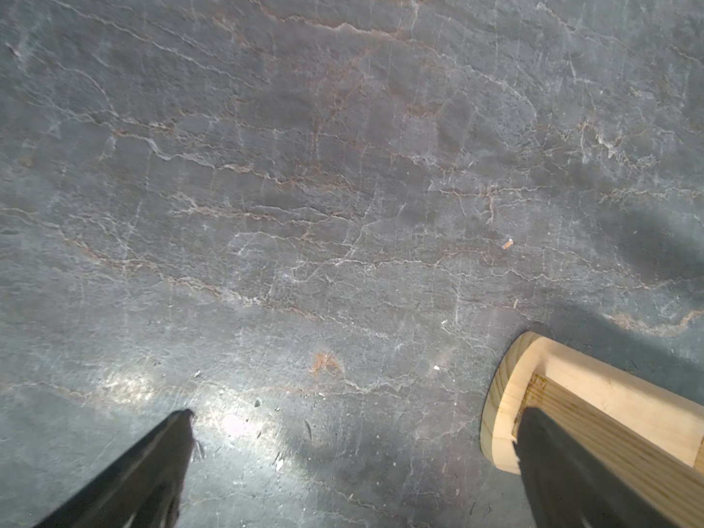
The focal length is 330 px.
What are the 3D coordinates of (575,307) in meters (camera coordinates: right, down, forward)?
(0.164, 0.029, 0.240)

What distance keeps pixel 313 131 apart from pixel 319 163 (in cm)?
1.6

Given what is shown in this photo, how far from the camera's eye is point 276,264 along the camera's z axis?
17.3 cm

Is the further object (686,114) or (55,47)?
(686,114)

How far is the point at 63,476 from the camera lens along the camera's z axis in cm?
15.6

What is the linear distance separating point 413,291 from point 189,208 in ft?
0.428

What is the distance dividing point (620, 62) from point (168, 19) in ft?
0.958

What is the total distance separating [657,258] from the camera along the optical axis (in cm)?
26.2

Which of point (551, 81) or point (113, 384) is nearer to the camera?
point (113, 384)

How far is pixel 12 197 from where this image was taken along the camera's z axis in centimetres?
13.8

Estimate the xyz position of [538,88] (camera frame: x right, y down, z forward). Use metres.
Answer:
(0.123, -0.109, 0.209)

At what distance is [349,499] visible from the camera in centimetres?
20.2

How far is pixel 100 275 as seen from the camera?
15.0 cm

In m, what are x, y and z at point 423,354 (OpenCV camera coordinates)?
(0.045, 0.053, 0.206)

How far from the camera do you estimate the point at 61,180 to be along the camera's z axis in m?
0.142

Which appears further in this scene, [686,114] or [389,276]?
[686,114]

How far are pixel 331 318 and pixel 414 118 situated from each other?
119mm

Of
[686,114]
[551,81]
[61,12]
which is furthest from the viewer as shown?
[686,114]

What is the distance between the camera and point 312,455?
0.192 m

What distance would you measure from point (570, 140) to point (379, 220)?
0.150m

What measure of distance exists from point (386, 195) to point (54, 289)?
0.544 feet

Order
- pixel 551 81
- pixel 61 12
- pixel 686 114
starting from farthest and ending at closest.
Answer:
1. pixel 686 114
2. pixel 551 81
3. pixel 61 12

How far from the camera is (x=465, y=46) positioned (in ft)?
0.627
